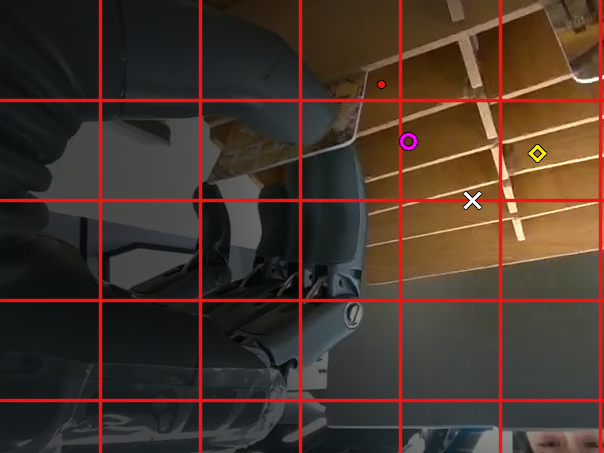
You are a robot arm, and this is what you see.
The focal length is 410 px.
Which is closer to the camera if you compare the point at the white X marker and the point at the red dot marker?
The point at the red dot marker.
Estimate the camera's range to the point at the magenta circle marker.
0.174 m from the camera.
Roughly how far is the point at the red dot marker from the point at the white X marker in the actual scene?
The distance is about 0.083 m.
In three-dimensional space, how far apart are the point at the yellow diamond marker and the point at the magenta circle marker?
0.053 m or so.
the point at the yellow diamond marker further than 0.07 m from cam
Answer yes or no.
Yes
